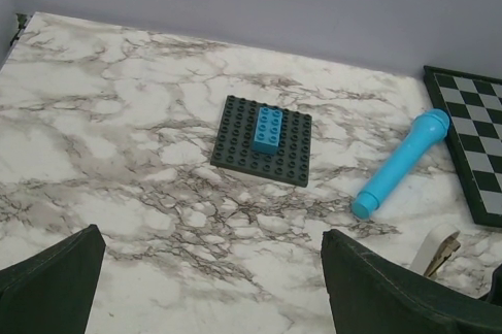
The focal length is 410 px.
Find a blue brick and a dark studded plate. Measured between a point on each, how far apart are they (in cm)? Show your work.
Blue brick: at (269, 120), depth ≈ 54.0 cm
Dark studded plate: at (288, 166), depth ≈ 52.7 cm
Difference in the image plane ≈ 6.7 cm
Depth difference = 54.0 - 52.7 = 1.3 cm
Straight-line distance = √(difference in the image plane² + depth difference²) = √(6.7² + 1.3²) = 6.8 cm
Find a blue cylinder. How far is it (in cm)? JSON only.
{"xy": [429, 130], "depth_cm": 56.8}
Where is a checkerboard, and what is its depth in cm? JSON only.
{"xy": [500, 138], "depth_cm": 61.6}
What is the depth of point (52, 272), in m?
0.108
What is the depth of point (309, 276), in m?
0.450
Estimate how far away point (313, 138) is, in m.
0.577
